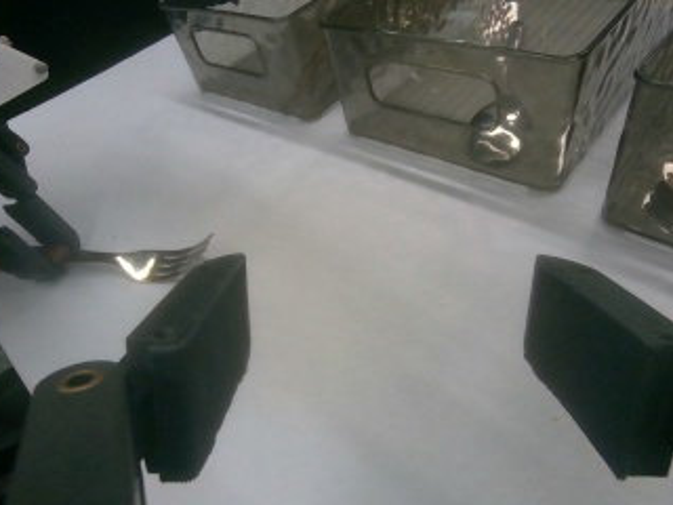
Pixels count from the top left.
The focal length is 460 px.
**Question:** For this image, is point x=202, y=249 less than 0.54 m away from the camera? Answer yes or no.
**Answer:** Yes.

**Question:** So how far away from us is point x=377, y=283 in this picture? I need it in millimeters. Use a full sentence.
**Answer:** Seen from the camera, point x=377, y=283 lies at a depth of 228 mm.

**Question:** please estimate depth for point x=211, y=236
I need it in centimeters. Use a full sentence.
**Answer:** The depth of point x=211, y=236 is 27.9 cm.

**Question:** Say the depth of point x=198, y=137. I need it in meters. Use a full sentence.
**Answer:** Point x=198, y=137 is at a depth of 0.363 m.

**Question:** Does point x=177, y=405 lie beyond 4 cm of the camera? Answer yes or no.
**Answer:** Yes.

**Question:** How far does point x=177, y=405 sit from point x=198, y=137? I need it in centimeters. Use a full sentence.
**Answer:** The distance from point x=198, y=137 to point x=177, y=405 is 32.7 cm.

